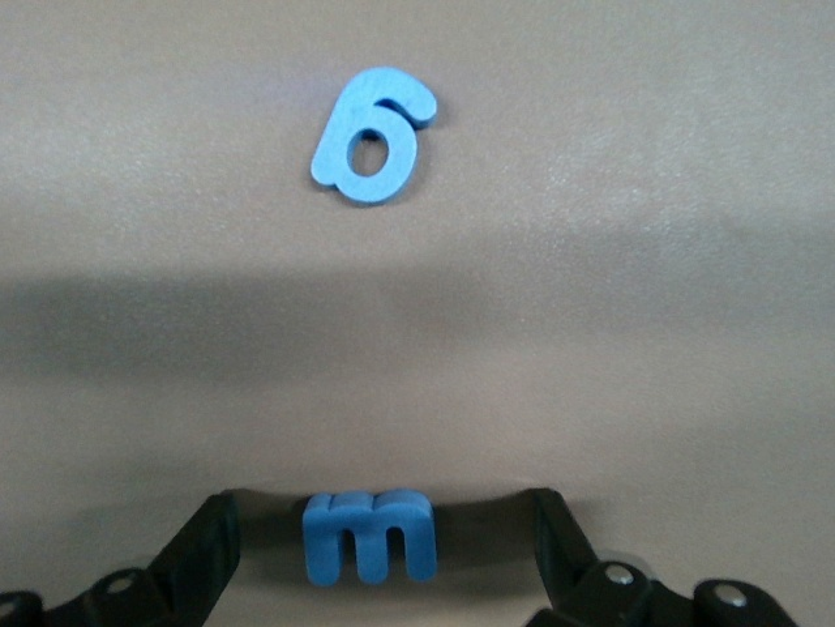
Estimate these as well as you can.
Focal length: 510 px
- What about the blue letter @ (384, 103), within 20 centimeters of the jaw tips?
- yes
